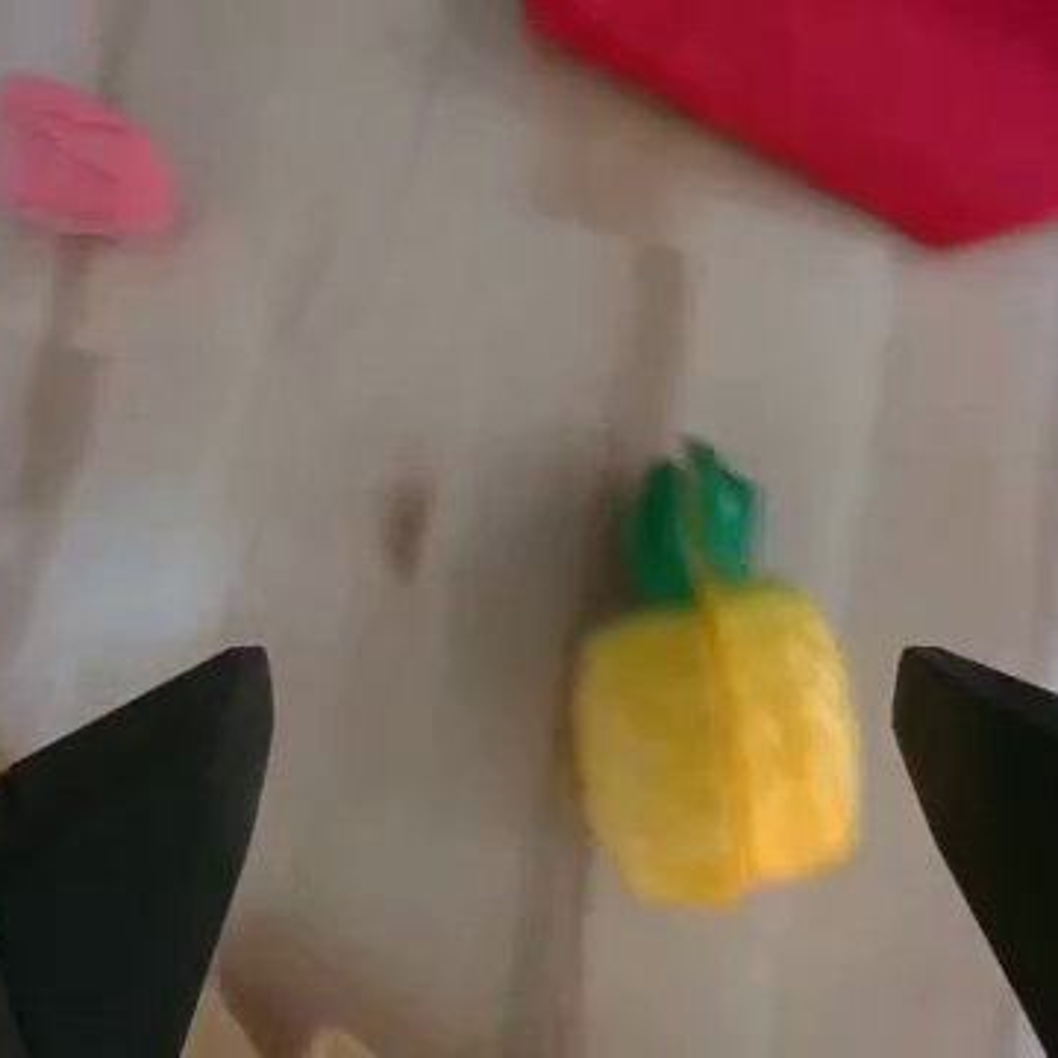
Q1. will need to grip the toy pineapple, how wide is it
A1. 4.5 cm

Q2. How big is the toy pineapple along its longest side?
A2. 7.6 cm

